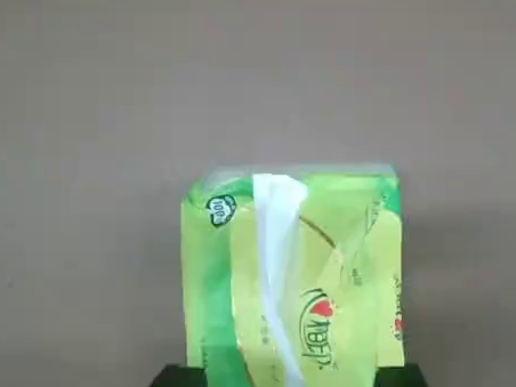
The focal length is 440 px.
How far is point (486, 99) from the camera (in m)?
0.247
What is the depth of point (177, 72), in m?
0.242
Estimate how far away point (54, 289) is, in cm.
24.7
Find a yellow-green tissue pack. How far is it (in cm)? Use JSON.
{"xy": [290, 255], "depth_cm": 17.6}
